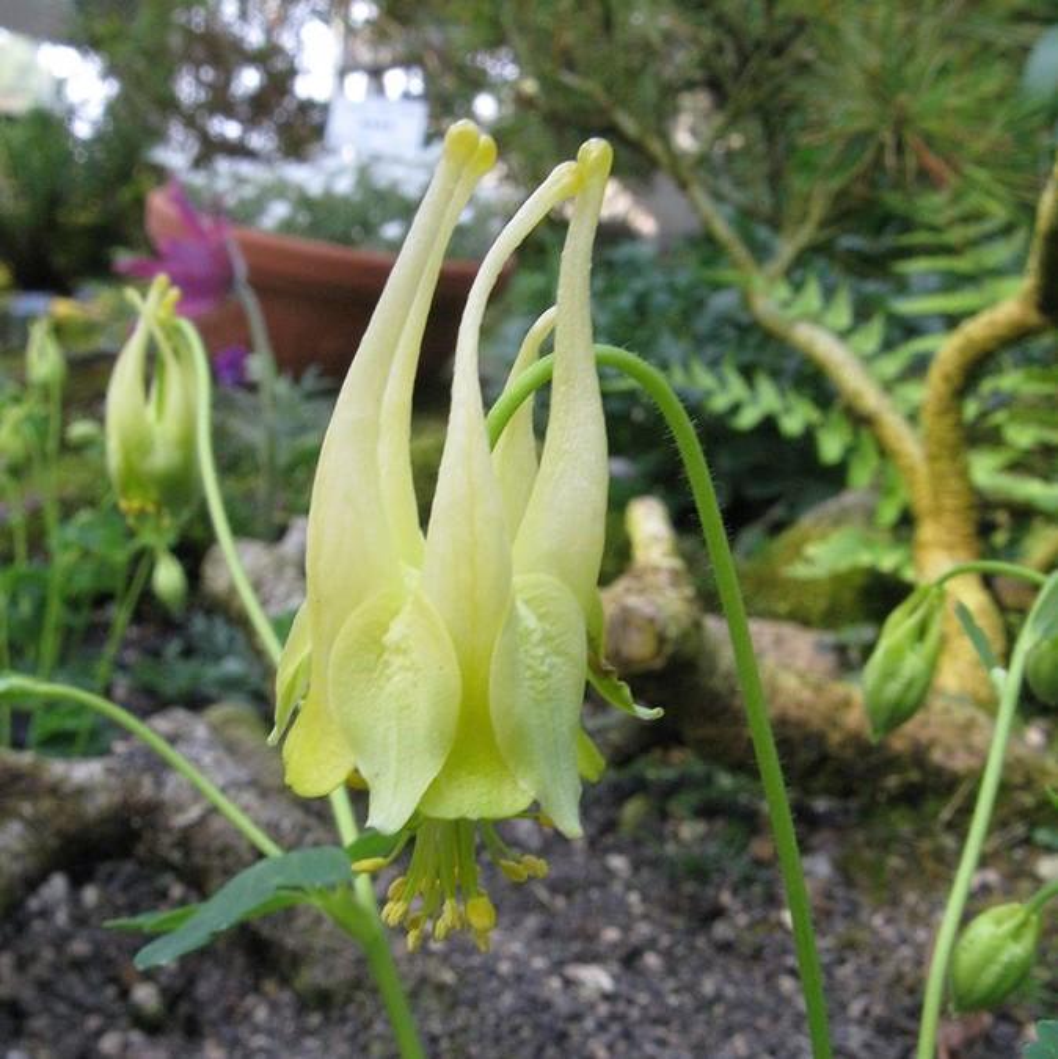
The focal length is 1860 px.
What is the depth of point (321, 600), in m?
0.105
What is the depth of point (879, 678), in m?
0.137
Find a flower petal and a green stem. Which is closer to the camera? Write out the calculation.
Flower petal: pixel (353, 424), depth ≈ 10.6 cm
Green stem: pixel (218, 499), depth ≈ 15.0 cm
Compare the depths: 10.6 < 15.0
Closer: flower petal
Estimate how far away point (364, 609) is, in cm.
10.5
